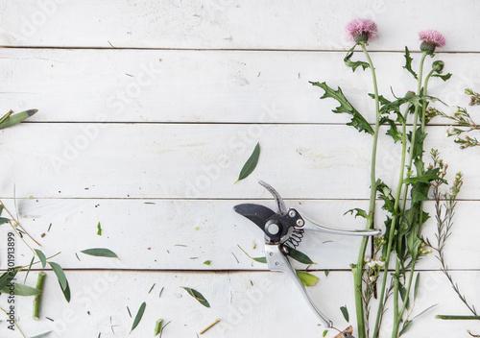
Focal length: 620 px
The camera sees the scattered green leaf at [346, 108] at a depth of 75.4 cm.
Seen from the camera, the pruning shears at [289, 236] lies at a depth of 74.6 cm.
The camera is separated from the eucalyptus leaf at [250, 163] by 77.3 cm.
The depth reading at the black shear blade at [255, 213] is 74.2 cm.
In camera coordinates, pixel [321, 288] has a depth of 77.8 cm.
